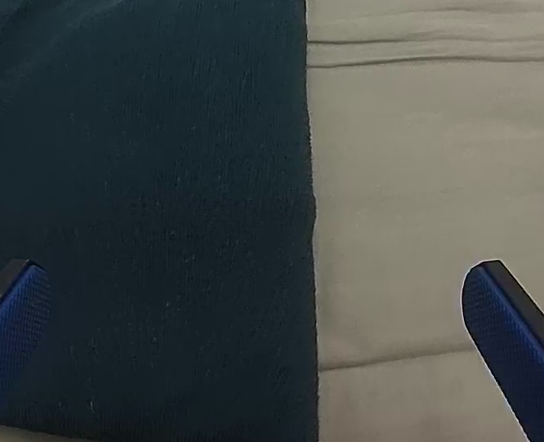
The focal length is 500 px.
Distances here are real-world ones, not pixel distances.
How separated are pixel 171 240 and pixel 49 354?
7.2 centimetres

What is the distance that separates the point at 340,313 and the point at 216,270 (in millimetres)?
55

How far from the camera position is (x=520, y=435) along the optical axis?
18.6 centimetres

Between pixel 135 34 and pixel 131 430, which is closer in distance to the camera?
pixel 131 430

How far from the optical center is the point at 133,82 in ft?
0.783

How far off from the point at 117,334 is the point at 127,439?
43 mm

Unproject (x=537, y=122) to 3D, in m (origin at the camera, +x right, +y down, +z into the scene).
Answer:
(0.150, -0.049, 0.252)

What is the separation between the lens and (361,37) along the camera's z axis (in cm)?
27.6

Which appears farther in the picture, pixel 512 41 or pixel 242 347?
pixel 512 41

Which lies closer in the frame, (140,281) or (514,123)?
(140,281)

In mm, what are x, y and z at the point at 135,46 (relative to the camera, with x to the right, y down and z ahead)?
(-73, -91, 249)

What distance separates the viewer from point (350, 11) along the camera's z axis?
286 mm

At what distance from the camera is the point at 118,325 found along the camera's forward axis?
19.7cm

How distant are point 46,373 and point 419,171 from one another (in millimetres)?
192

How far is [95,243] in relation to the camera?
208 millimetres

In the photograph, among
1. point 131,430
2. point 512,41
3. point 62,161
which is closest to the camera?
point 131,430

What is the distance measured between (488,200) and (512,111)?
2.41 inches

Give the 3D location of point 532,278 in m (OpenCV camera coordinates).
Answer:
(0.121, 0.032, 0.216)

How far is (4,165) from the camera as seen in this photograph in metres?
0.223

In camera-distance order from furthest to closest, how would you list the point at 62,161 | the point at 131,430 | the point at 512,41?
1. the point at 512,41
2. the point at 62,161
3. the point at 131,430

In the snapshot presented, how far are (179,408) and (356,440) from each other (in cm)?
7.0

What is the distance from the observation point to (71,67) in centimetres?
24.6

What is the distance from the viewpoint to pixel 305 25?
27.9 centimetres
